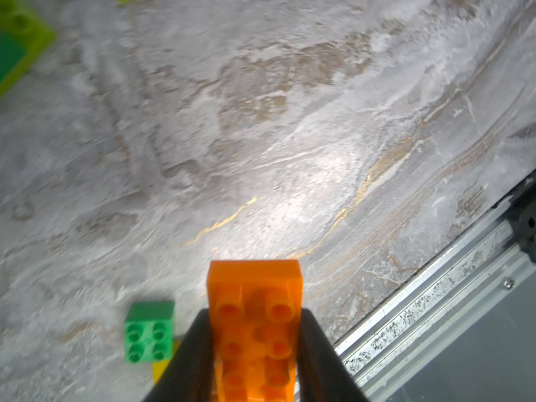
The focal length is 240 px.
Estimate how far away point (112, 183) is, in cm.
16.1
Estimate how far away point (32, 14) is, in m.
0.134
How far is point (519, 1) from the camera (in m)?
0.182
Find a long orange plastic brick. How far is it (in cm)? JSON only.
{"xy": [253, 289], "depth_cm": 8.0}
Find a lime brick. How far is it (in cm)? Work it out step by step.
Pixel: (149, 316)
Opposite edges: (125, 332), (172, 332)
Size in the image = 172 − 125 = 47 px
True size ≈ 3.3 cm
Distance = focal length × true size ÷ size in the image = 240 × 3.3 ÷ 47 = 16.9 cm
